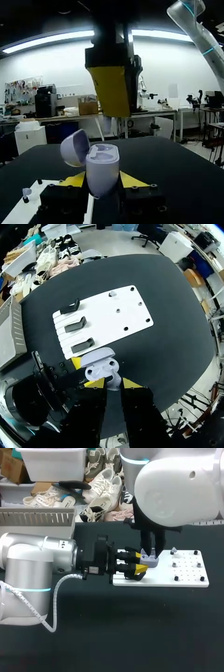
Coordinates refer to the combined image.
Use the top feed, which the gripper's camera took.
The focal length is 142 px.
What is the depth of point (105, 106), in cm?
9.6
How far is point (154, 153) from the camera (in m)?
0.48
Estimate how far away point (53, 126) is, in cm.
265.3
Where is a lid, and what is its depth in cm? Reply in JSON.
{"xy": [72, 148], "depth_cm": 10.1}
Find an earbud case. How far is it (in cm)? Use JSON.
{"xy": [103, 164], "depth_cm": 9.7}
